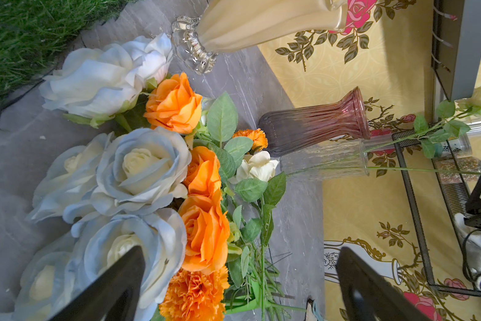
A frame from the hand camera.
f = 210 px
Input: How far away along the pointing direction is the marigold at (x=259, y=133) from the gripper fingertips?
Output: roughly 0.301 metres
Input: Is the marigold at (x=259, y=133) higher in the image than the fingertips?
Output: yes
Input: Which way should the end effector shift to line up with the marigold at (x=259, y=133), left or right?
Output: right
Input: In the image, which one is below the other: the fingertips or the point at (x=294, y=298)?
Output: the point at (x=294, y=298)
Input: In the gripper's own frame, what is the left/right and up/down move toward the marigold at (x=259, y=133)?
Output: 0.043 metres right and 0.080 metres down
